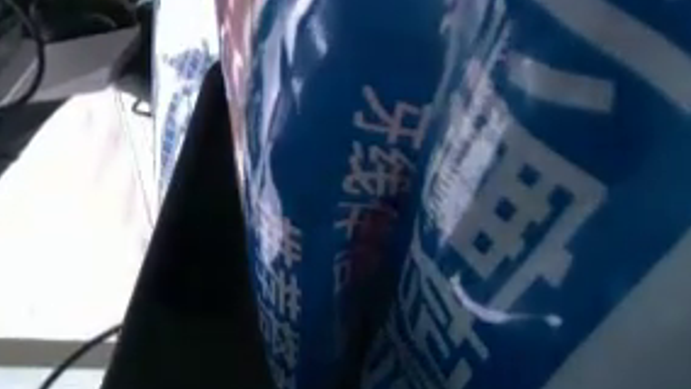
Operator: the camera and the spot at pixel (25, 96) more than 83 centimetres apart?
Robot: no
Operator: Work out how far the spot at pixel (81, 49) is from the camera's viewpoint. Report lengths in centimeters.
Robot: 60.7
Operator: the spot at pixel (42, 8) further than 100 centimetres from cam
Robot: no
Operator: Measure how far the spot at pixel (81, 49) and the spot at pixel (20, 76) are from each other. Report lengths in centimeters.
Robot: 5.2
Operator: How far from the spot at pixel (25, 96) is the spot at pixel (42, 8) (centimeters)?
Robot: 7.0
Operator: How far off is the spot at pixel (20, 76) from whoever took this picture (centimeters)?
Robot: 59.6
